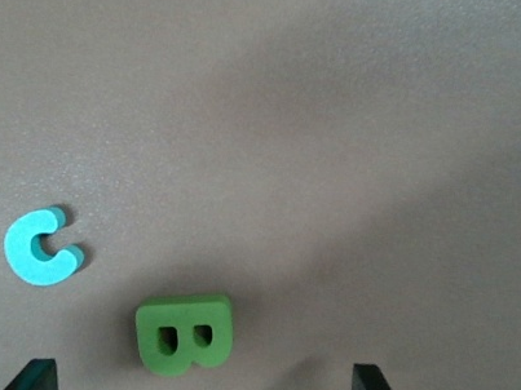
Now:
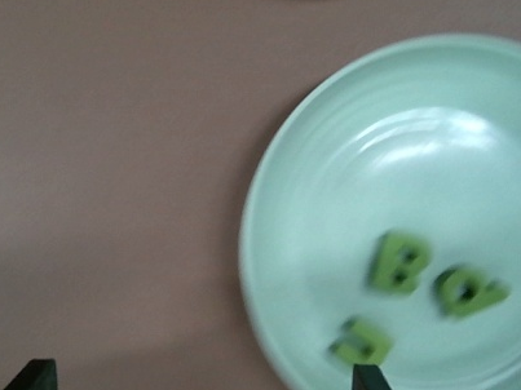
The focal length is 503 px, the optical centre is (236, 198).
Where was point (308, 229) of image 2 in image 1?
out of view
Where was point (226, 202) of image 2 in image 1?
out of view
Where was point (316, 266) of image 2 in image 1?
out of view
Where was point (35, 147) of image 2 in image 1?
out of view
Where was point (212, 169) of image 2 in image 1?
out of view
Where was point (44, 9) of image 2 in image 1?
out of view
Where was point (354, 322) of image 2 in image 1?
out of view
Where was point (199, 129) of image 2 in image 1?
out of view
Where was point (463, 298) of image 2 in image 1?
out of view
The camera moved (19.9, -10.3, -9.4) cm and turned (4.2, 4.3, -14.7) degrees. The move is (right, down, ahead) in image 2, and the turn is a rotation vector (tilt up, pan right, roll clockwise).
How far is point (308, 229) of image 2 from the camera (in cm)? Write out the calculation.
Same point in image 1: out of view, so can't triangulate
Depth by eye ≈ 25.4 cm
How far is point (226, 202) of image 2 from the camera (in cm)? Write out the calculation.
Same point in image 1: out of view, so can't triangulate
Depth by eye ≈ 26.0 cm
